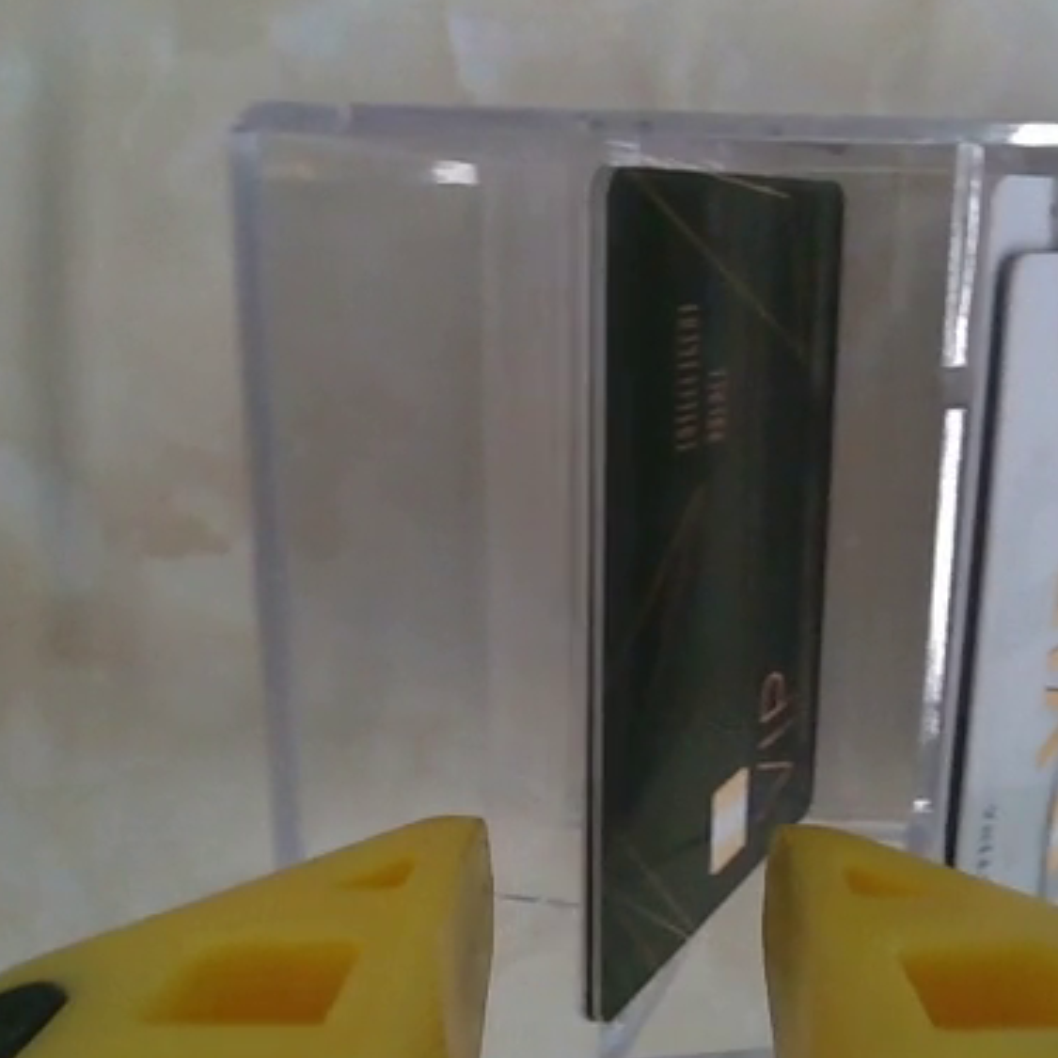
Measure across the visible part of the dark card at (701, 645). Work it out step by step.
Actual size ≈ 8.4 cm
Endpoints: (688, 939), (723, 172)
Size in the image = √((723 − 688)² + (939 − 172)²) = 768 px
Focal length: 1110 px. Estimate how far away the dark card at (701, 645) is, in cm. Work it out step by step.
Distance from the camera = focal length × actual size / size in the image = 1110 × 8.4 / 768 = 12.1 cm
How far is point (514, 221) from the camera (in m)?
0.157
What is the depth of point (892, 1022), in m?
0.061
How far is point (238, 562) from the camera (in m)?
0.171
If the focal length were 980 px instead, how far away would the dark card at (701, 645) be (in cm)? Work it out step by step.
Distance from the camera = focal length × actual size / size in the image = 980 × 8.4 / 768 = 10.7 cm
